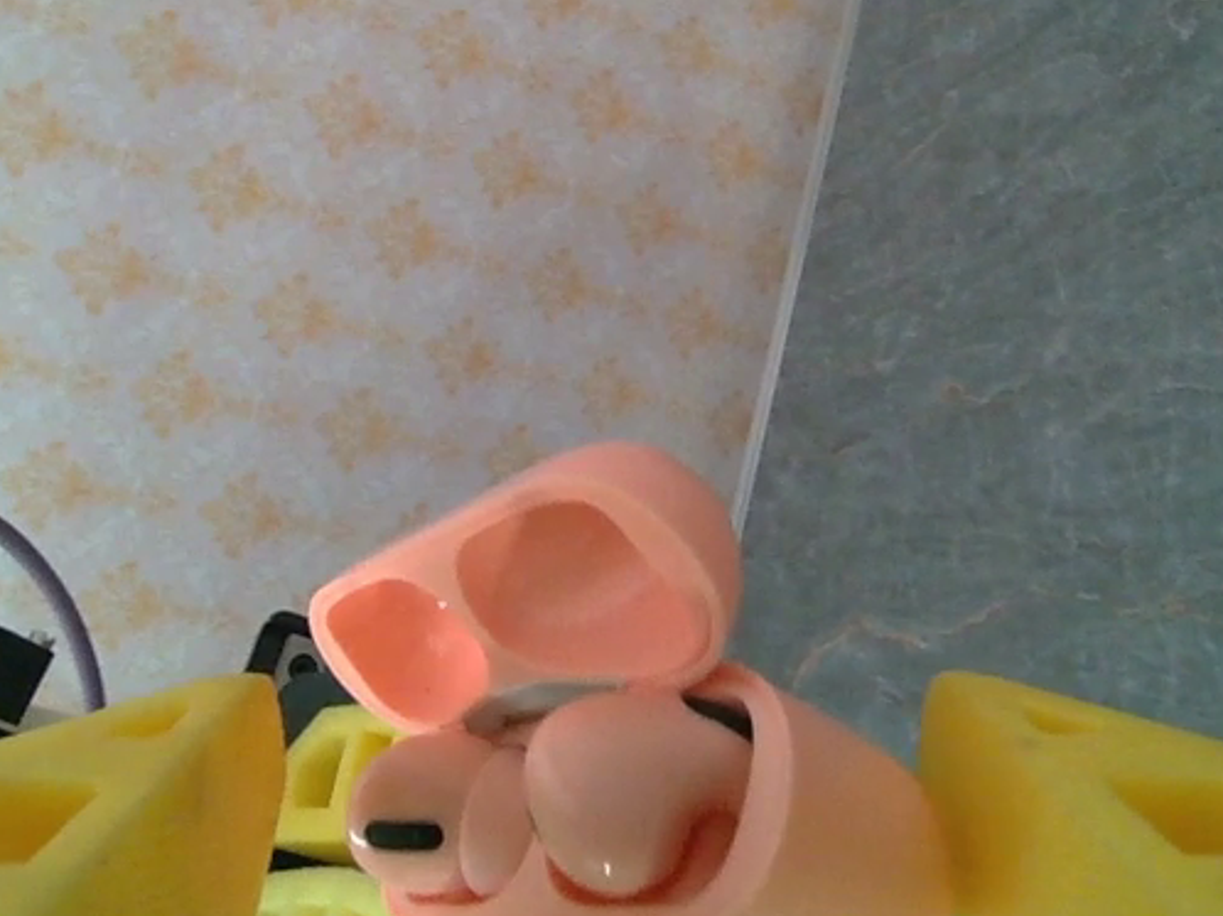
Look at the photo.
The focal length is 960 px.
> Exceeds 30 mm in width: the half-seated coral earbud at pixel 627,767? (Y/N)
N
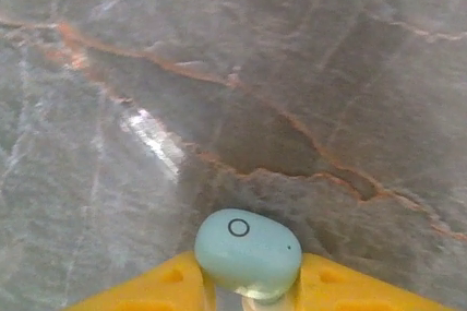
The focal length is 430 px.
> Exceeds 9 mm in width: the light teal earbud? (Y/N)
Y
